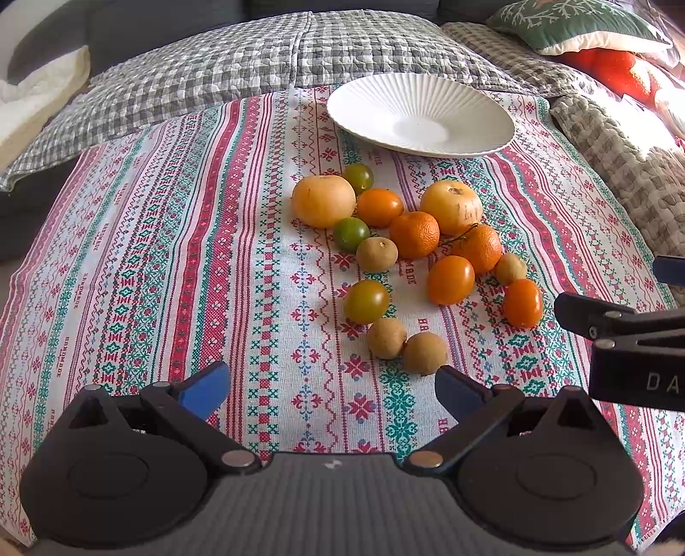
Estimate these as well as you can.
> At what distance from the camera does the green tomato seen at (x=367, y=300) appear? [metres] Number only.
0.202
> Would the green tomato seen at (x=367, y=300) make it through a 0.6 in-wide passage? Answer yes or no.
no
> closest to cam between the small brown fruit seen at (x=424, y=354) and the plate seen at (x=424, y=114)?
small brown fruit
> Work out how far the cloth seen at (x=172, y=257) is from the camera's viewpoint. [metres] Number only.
0.252
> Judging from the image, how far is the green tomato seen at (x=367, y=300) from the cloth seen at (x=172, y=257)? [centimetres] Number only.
17.3
